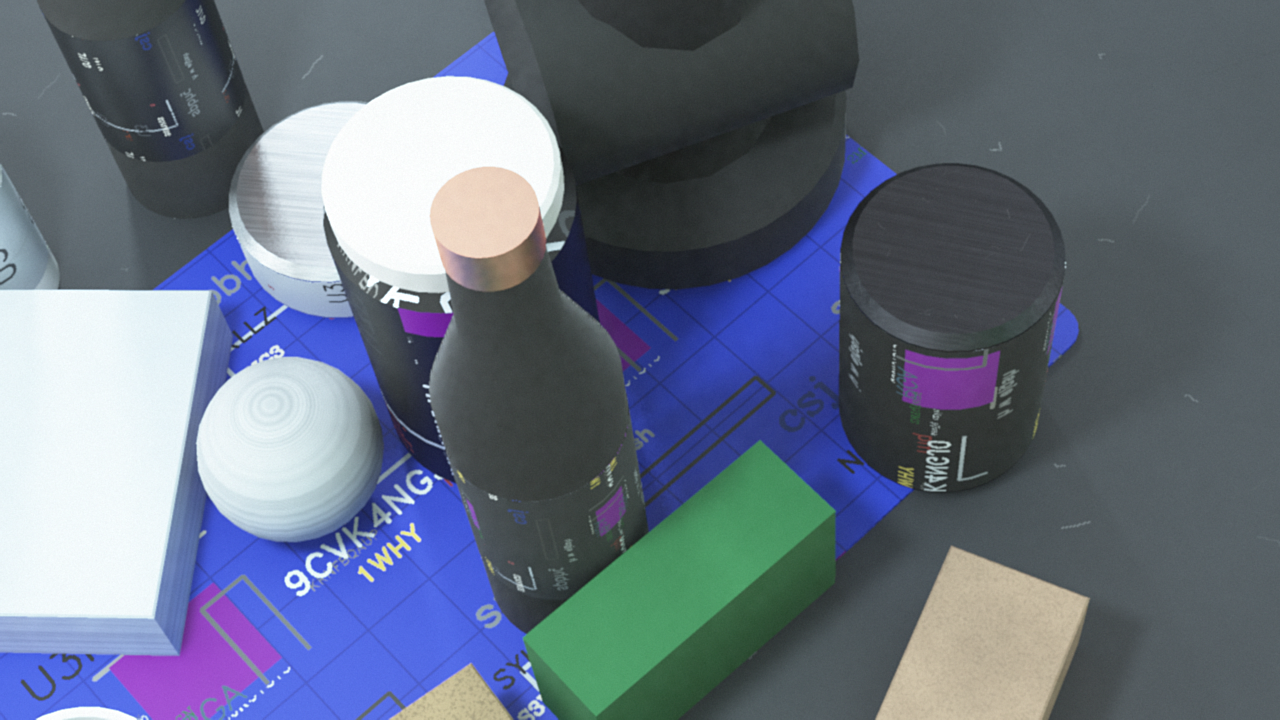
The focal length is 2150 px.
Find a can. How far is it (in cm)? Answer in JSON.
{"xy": [946, 324], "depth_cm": 69.2}
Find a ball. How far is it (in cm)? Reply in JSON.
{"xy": [290, 449], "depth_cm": 74.2}
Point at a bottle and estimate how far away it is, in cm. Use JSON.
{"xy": [528, 403], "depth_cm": 63.0}
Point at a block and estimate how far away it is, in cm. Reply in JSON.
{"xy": [689, 598], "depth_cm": 70.7}
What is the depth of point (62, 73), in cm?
91.7
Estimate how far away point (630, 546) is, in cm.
72.7
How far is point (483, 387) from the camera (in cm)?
62.8
